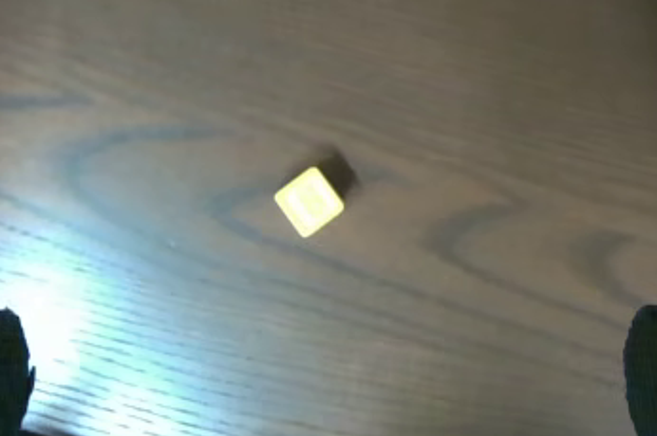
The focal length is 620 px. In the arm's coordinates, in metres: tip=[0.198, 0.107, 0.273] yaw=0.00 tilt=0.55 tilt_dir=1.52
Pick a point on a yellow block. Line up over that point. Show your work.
Yellow block: pixel (308, 199)
Where the gripper would land: (306, 242)
Offset right in the picture ~ 0.001 m
Offset up in the picture ~ 0.026 m
Picture right, in the arm's axes = (cos(yaw), sin(yaw)) = (cos(0.00), sin(0.00)) = (1.000, 0.000)
Picture up, in the arm's axes = (-sin(yaw), cos(yaw)) = (0.000, 1.000)
Move = offset right * picture right + offset up * picture up = 0.001 * (1.000, 0.000) + 0.026 * (0.000, 1.000) = (0.001, 0.026) m
Target = tip + move = (0.198, 0.107) + (0.001, 0.026) = (0.199, 0.133) m
Distance to move = sqrt(0.001**2 + 0.026**2) = 0.026 m
Lined up before moving (within 0.02 m)? 0.026 >= 0.02, so no
